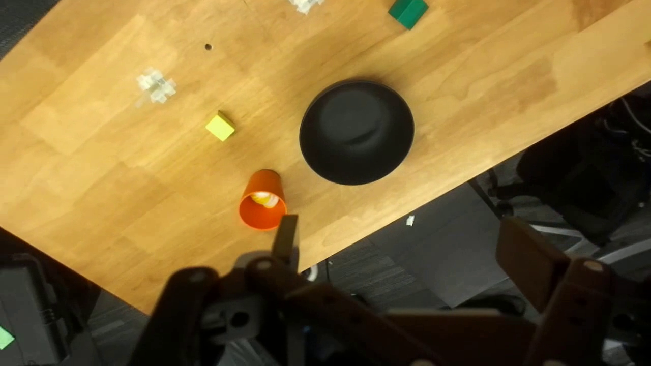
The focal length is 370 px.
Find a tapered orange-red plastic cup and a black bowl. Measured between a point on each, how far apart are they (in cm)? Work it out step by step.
Tapered orange-red plastic cup: at (261, 217), depth ≈ 62.8 cm
Black bowl: at (356, 139), depth ≈ 61.7 cm
Difference across the image ≈ 20.6 cm
Depth difference = 62.8 − 61.7 = 1.1 cm
Total distance = √(difference across the image² + depth difference²) = √(20.6² + 1.1²) = 20.6 cm
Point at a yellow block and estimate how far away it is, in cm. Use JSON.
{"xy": [220, 127], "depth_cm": 56.7}
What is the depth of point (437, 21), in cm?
52.6
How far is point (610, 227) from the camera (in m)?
1.202
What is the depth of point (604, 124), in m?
1.276
